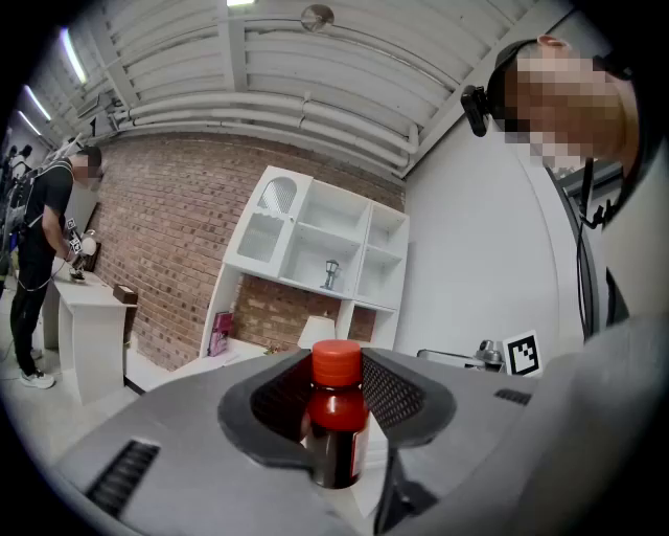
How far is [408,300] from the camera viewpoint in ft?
3.574

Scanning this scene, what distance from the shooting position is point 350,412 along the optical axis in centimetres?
8.4

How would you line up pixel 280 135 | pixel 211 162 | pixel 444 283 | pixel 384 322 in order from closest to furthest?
1. pixel 444 283
2. pixel 384 322
3. pixel 211 162
4. pixel 280 135

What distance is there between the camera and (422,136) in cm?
112.2

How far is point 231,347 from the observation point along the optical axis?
2.702ft

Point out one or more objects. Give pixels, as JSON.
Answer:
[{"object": "small dark bottle", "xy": [335, 418]}]

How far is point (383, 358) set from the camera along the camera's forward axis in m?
0.091

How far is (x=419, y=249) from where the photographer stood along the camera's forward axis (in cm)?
112.5

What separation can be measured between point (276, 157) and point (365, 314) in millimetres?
1575

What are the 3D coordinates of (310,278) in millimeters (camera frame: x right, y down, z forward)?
(-170, 70, 1044)

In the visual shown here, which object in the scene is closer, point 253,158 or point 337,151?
point 253,158

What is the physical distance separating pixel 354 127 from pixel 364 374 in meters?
1.502

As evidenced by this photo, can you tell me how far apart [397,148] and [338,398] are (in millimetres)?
1805

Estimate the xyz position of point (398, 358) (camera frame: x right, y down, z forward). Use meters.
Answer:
(0.040, 0.057, 0.089)

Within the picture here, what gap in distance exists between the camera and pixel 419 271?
1065mm

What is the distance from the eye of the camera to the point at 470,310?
0.625 meters

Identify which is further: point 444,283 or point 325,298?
point 325,298

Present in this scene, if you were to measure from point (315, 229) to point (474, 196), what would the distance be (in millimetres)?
989
